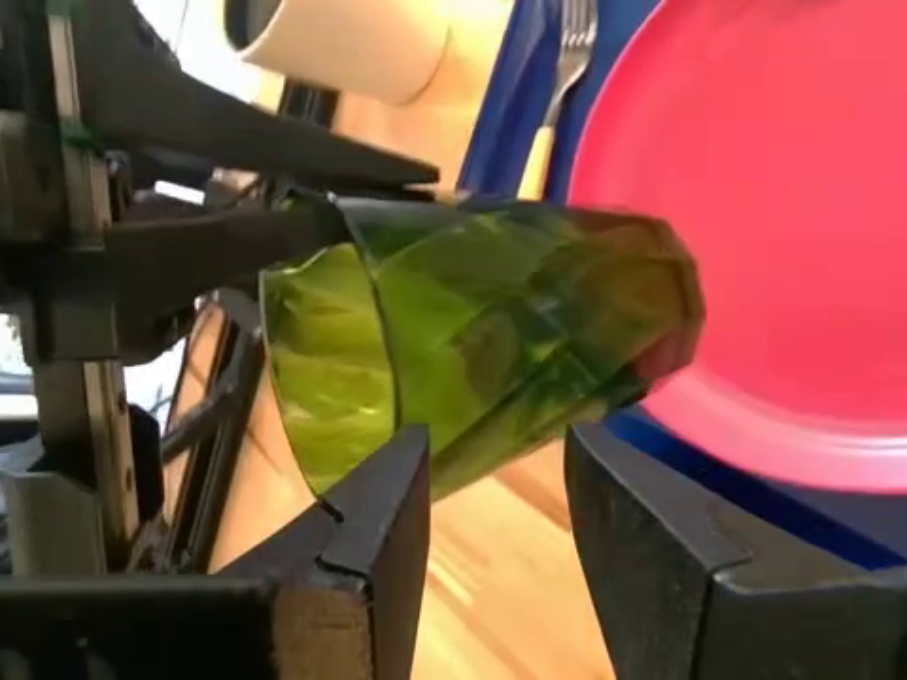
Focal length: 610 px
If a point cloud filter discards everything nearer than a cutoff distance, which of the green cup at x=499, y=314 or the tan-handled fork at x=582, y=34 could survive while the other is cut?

the tan-handled fork

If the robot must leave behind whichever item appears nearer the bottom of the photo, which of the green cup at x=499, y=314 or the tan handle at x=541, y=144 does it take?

the tan handle

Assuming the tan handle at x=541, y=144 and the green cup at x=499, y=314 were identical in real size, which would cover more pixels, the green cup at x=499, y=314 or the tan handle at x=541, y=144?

the green cup

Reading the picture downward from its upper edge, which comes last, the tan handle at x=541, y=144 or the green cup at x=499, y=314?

the green cup

